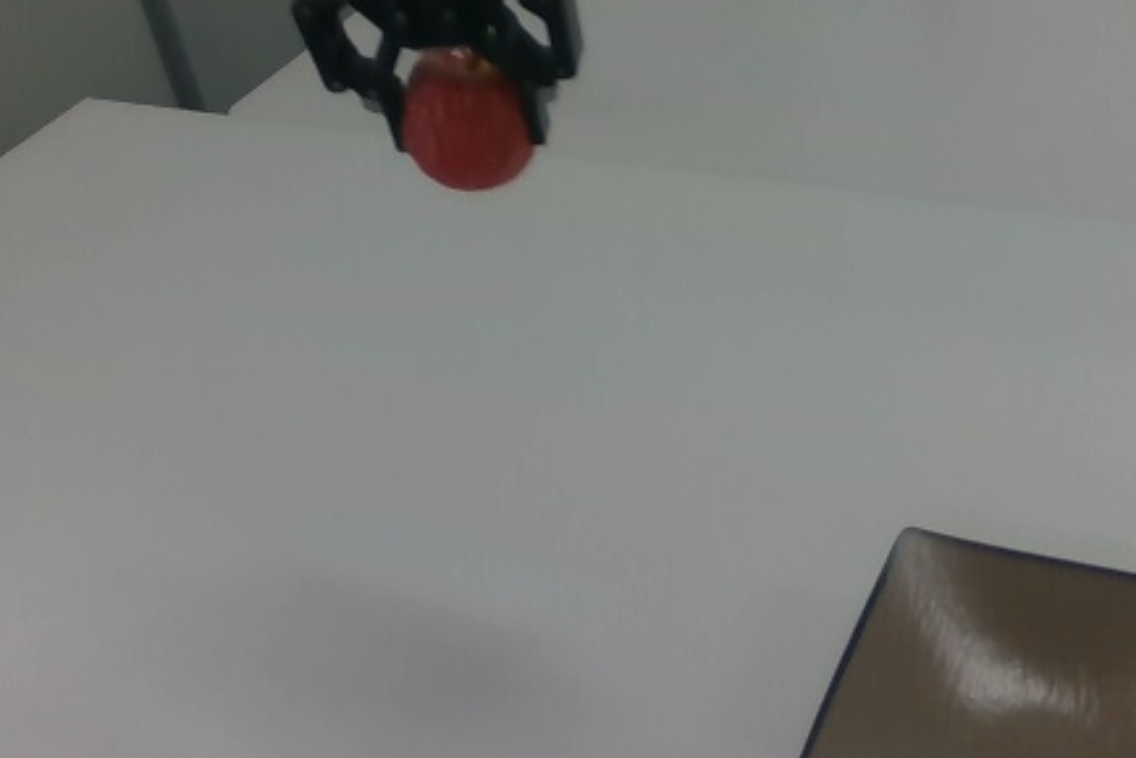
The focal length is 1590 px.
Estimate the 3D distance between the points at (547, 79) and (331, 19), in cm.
11.4
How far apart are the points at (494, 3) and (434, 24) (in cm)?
3.5
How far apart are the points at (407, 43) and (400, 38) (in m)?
0.010
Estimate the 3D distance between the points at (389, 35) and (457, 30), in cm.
3.7
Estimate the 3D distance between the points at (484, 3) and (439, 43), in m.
0.036
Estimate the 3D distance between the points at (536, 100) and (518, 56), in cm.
3.3
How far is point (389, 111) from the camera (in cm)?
84.7
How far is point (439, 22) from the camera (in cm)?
80.1
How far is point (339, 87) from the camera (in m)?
0.837
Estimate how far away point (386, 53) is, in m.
0.812
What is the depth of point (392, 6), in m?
0.793
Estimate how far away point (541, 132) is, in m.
0.845
